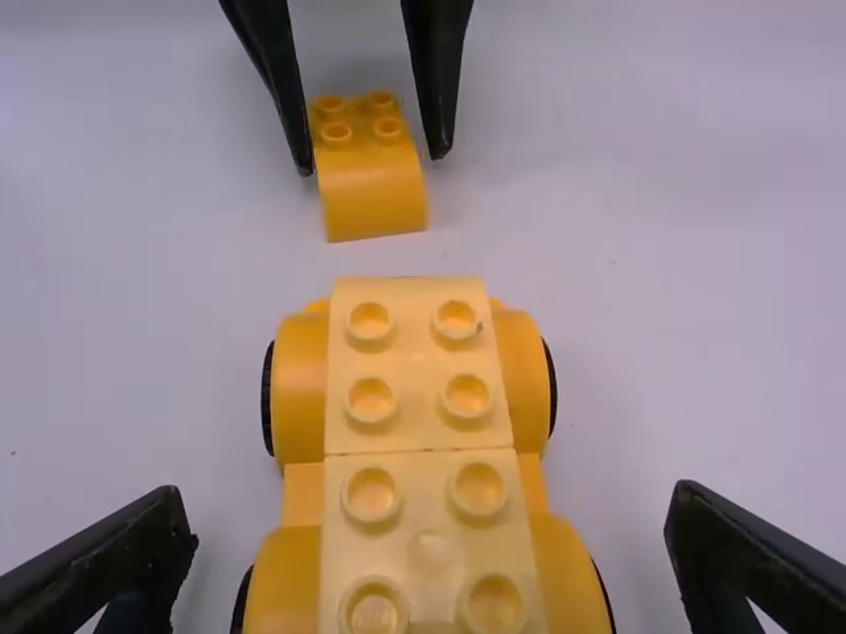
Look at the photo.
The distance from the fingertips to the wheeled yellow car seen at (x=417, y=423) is 2 cm.
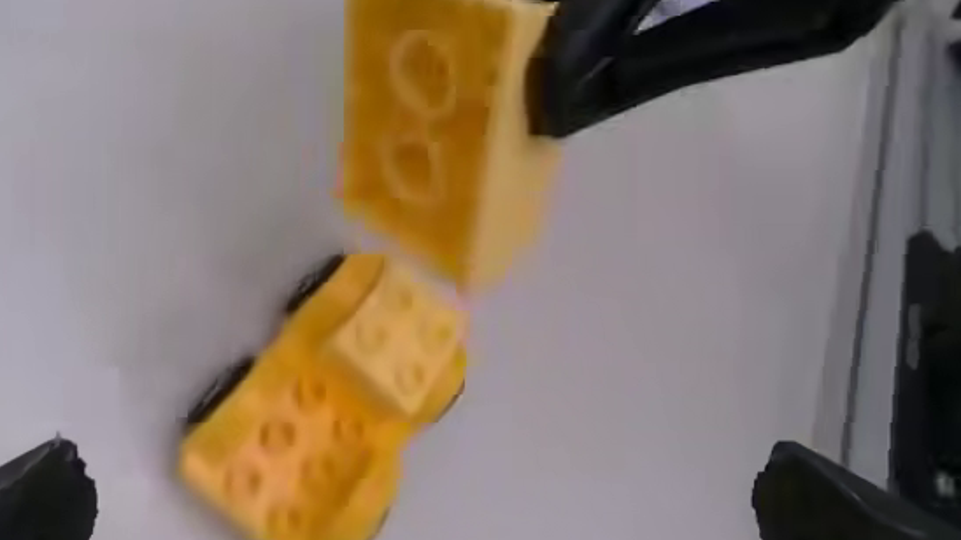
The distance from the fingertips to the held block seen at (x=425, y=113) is 5 cm.
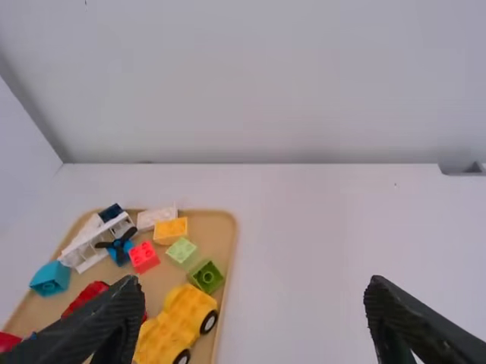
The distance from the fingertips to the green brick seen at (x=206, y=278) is 30 cm.
